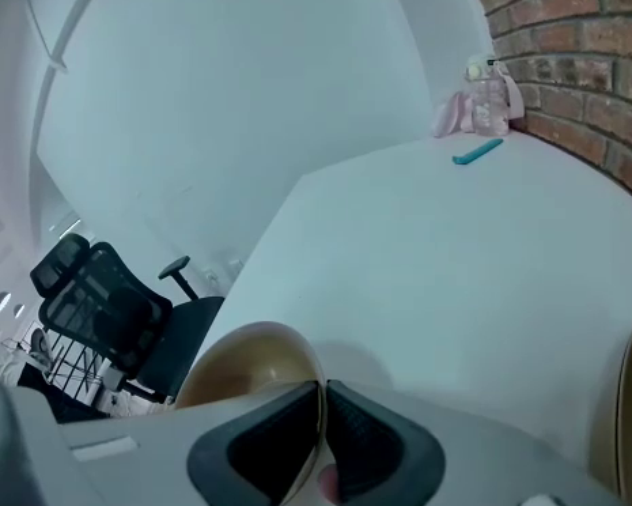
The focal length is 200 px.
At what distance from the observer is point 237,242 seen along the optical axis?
43.16 inches

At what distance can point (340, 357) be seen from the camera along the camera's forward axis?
0.141 meters

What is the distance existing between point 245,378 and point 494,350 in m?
0.179

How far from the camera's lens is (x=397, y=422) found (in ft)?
0.181

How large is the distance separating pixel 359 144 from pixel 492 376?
73.9 cm

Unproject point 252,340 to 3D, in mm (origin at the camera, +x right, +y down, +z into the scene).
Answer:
(-48, 63, 139)

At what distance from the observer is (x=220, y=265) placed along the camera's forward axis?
48.50 inches

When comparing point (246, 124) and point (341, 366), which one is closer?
point (341, 366)

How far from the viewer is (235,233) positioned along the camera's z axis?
1056 millimetres

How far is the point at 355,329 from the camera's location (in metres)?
0.155

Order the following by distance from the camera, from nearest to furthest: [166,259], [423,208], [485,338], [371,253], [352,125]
[485,338]
[371,253]
[423,208]
[352,125]
[166,259]

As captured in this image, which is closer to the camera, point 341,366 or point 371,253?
point 341,366

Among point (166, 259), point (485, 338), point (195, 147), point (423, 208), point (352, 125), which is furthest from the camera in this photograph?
point (166, 259)

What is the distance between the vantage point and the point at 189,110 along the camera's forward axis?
0.691 m

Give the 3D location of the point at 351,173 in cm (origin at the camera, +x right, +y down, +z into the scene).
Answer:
(8.0, -18.5, 46.2)

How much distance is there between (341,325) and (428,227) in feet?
0.480

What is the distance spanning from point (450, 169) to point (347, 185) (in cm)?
19.4

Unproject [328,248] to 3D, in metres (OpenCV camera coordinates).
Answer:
(0.015, -0.006, 0.261)

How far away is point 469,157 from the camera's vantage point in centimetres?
29.8

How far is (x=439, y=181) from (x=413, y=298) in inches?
8.76

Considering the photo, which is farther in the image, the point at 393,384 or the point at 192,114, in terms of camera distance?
the point at 192,114

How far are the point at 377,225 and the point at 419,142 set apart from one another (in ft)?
1.268

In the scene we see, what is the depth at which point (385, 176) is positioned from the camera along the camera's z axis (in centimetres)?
37.1
